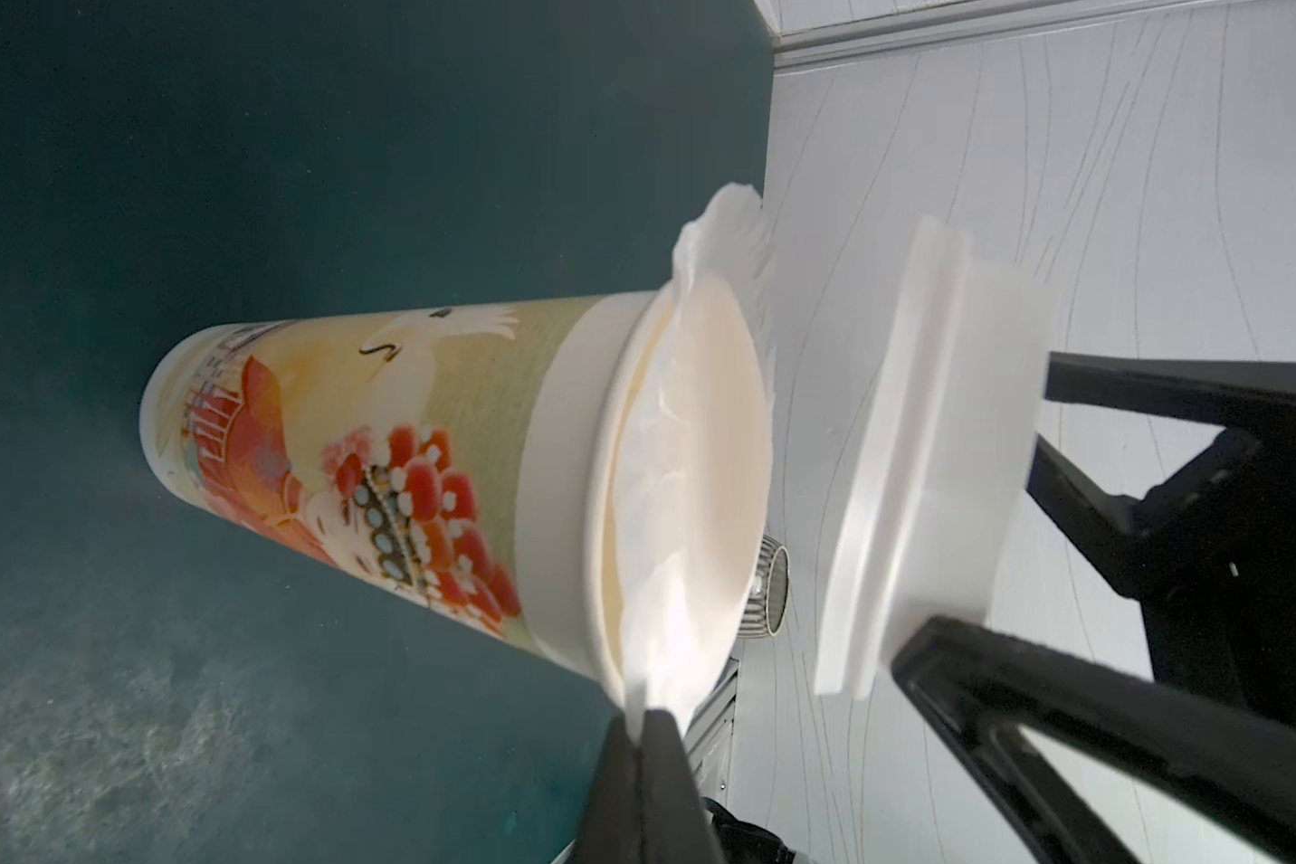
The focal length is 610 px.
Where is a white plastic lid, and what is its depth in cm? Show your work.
Position in the image: (946, 454)
Opposite edges: (860, 451), (1020, 491)
Size in the image = √((1020 − 860)² + (491 − 451)²) = 165 px
Physical size ≈ 2.5 cm
Depth = focal length × physical size ÷ size in the image = 610 × 2.5 ÷ 165 = 9.2 cm
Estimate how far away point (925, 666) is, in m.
0.097
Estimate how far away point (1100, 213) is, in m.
0.620
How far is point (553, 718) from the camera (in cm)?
39.7
